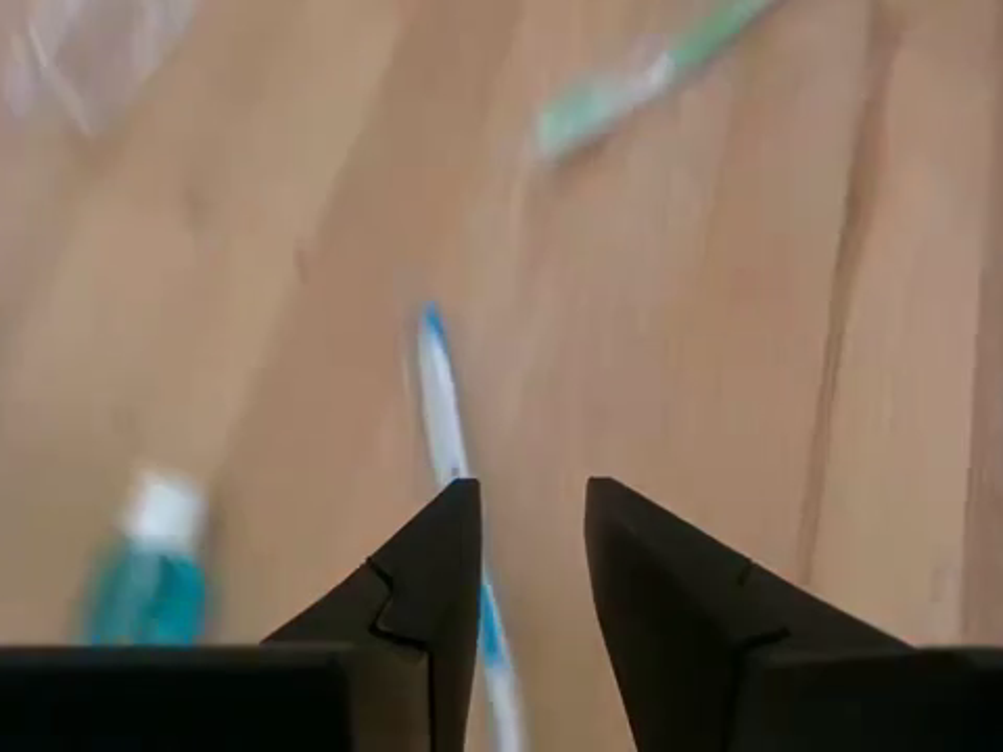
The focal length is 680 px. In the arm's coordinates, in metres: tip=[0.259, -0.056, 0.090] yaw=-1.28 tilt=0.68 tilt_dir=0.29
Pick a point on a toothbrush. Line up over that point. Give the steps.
Toothbrush: at (433, 354)
Where the gripper would land: (500, 555)
Error right in the image ≈ -0.021 m
Error up in the image ≈ 0.066 m
Image right, in the arm's axes = (cos(yaw), sin(yaw)) = (cos(-1.28), sin(-1.28)) = (0.287, -0.958)
Image up, in the arm's axes = (-sin(yaw), cos(yaw)) = (0.958, 0.287)
Move = error right × image right + error up × image up = -0.021 × (0.287, -0.958) + 0.066 × (0.958, 0.287) = (0.057, 0.039) m
Target = tip + move = (0.259, -0.056) + (0.057, 0.039) = (0.316, -0.017) m
Distance to move = √(0.057² + 0.039²) = 0.069 m
Lined up before the move (within 0.02 m)? 0.069 ≥ 0.02, so no
